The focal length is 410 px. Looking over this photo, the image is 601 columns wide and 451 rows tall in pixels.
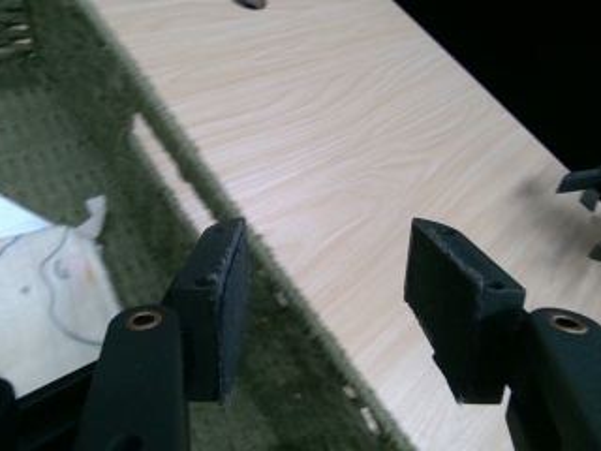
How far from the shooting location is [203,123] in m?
0.340

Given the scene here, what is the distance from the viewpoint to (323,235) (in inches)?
12.93

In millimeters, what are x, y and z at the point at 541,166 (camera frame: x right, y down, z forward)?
(302, -74, 513)

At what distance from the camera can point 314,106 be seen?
1.331 ft

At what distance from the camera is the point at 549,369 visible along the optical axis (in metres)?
0.060

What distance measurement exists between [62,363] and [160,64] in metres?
0.263

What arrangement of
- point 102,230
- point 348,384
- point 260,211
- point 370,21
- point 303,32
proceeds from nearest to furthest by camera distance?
point 348,384
point 102,230
point 260,211
point 303,32
point 370,21

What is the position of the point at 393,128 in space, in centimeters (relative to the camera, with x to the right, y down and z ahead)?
(9.9, -10.3, 43.7)

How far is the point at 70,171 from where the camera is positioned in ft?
0.881

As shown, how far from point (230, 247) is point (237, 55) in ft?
1.178

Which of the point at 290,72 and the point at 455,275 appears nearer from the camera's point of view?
the point at 455,275

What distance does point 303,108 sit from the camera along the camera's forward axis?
0.399 meters

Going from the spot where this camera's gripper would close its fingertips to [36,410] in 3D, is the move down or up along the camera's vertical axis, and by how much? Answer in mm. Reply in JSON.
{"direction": "down", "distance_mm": 19}

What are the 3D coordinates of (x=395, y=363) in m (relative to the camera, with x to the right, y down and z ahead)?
(0.068, 0.099, 0.294)

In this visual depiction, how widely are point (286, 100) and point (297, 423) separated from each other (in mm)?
292

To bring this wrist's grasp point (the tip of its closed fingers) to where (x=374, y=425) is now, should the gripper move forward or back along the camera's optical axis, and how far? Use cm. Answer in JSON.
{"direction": "forward", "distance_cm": 3.6}

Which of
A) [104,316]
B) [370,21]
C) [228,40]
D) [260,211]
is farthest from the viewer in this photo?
[370,21]

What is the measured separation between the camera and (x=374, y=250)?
34.0 centimetres

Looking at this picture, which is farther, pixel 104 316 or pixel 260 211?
pixel 260 211

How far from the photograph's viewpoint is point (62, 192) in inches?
10.23

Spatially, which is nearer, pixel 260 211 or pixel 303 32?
pixel 260 211

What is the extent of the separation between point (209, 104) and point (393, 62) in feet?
0.872

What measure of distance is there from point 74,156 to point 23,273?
0.319 ft

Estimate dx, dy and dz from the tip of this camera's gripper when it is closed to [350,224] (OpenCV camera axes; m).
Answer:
(0.034, -0.008, 0.231)

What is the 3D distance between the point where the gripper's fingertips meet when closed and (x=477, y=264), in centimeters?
4.4

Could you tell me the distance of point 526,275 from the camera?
15.64 inches

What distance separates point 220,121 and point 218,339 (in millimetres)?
301
